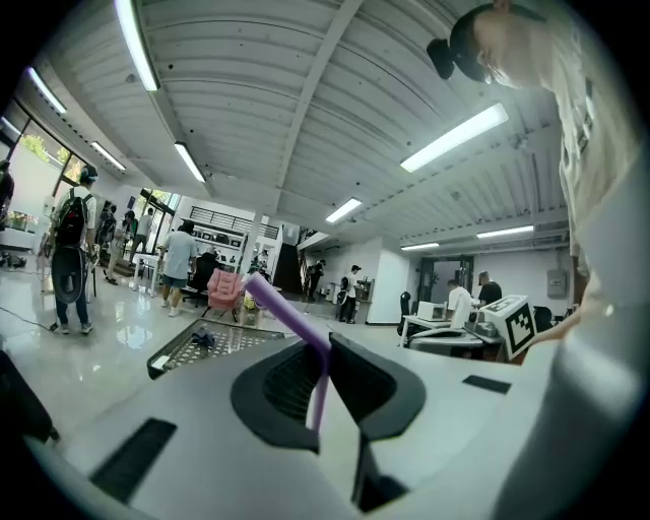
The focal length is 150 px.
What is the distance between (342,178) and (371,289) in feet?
10.728

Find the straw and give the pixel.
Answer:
(289, 316)

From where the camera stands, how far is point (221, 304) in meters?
2.364

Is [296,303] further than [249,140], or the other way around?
[296,303]

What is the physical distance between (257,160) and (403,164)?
2.346 meters

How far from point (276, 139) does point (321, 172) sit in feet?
2.975

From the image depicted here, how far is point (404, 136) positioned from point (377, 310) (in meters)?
4.322

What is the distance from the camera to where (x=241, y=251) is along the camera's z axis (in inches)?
143.59

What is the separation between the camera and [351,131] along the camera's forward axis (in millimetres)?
1532

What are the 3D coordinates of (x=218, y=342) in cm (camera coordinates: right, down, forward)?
(-58.1, 45.8, 68.2)

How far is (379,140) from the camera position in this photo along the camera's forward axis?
1571 mm

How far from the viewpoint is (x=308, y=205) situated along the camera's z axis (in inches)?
148.81

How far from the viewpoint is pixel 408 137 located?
1400 millimetres

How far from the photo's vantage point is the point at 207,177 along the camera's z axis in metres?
2.858

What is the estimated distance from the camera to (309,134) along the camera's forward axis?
1.677 meters

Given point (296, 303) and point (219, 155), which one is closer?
point (219, 155)

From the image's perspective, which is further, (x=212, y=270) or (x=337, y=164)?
(x=212, y=270)

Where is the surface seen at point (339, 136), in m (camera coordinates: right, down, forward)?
(0.189, -1.575, 1.646)
